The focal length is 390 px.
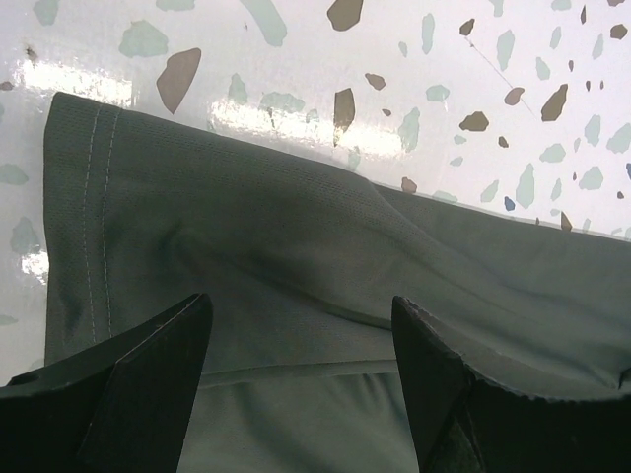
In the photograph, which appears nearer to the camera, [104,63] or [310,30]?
[104,63]

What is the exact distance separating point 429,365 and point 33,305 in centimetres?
15.8

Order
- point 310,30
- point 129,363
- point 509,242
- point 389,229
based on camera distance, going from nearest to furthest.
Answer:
point 129,363 → point 310,30 → point 389,229 → point 509,242

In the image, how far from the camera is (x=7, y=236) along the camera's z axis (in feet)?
0.486

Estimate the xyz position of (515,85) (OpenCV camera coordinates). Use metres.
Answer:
(0.108, -0.086, 0.212)

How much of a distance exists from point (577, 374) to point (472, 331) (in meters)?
0.124

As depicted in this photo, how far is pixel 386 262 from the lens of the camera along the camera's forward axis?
207 mm

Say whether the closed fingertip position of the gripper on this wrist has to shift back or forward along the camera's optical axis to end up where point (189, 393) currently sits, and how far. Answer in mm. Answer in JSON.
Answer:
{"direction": "back", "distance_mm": 26}

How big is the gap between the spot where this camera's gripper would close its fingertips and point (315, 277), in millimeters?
43

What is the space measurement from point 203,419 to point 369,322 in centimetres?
9.8

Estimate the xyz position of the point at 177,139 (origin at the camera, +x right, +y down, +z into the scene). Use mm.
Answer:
(-55, -38, 145)

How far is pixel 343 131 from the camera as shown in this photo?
0.606 feet

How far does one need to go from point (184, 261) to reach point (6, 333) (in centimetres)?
7.7

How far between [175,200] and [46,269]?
0.200 feet

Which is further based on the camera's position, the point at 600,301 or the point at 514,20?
the point at 600,301

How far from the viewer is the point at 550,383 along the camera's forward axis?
0.221 ft

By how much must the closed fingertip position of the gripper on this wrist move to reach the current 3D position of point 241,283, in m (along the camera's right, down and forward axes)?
(-0.030, -0.004, 0.032)

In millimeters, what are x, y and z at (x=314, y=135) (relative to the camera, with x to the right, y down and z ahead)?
(-4, -49, 180)

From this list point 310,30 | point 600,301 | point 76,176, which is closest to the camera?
point 76,176

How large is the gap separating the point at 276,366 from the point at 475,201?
0.144m

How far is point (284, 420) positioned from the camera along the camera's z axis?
20.6 cm

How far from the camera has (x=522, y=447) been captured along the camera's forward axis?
5.7 cm

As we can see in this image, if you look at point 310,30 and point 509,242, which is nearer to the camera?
point 310,30

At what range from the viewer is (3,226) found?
0.482ft

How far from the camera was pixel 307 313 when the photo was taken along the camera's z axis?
0.194 meters

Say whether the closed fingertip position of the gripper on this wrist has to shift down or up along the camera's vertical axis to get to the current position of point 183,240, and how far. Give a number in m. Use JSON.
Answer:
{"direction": "up", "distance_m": 0.024}

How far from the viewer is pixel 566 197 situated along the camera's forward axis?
24.8cm
